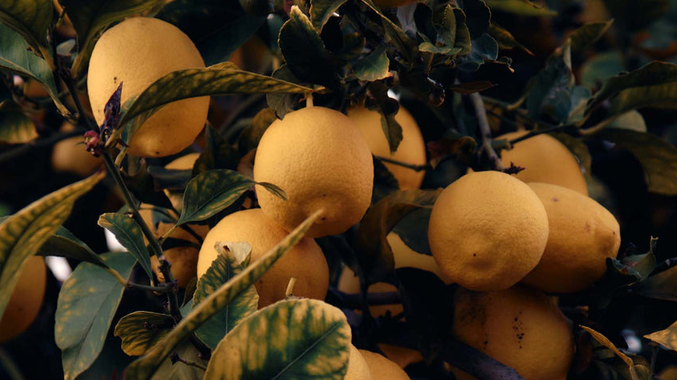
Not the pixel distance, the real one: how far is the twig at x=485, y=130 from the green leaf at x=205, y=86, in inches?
8.8
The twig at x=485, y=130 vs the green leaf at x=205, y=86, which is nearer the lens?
green leaf
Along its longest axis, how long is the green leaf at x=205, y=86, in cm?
9.4
